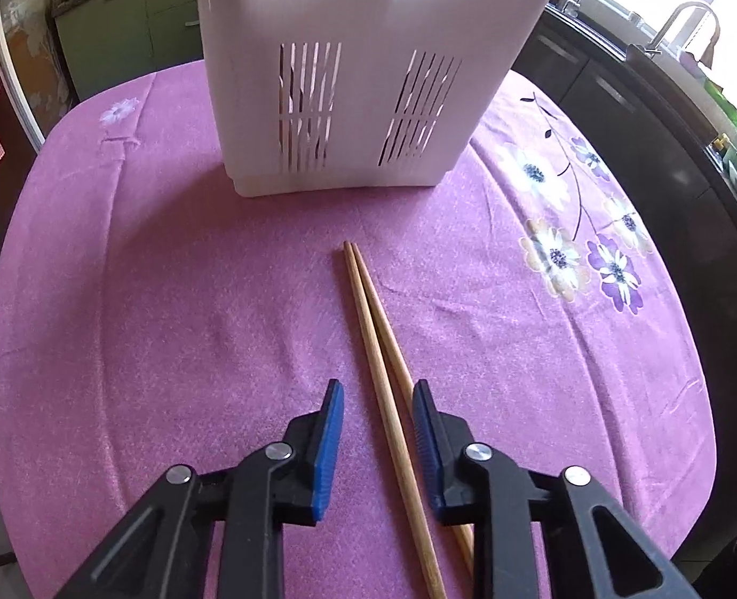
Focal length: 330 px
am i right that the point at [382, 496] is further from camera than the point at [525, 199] No
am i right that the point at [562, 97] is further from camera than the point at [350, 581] Yes
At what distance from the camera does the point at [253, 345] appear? 145 millimeters or so.
